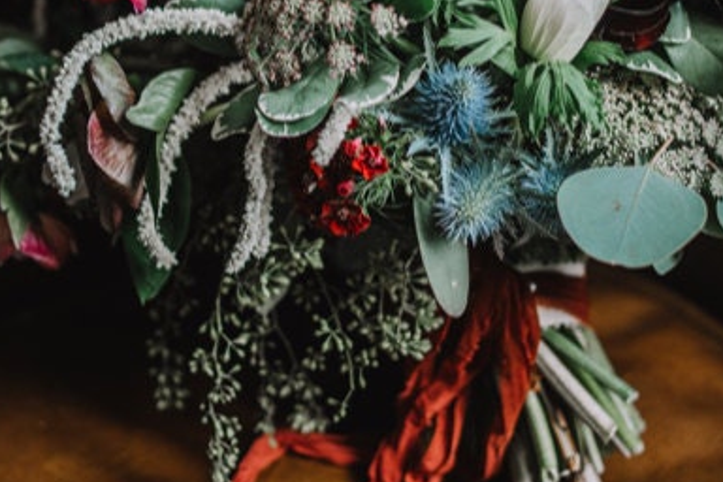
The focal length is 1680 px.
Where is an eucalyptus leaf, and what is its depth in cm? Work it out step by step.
Location: (629, 213)
Edge pixels: (558, 206), (705, 223)
Size in the image = sqrt((705 - 558)^2 + (223 - 206)^2) = 148 px
Physical size ≈ 5.0 cm
Distance = focal length * physical size / size in the image = 1680 * 5.0 / 148 = 56.8 cm
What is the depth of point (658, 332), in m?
0.772
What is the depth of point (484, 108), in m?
0.588
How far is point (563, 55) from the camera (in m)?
0.577
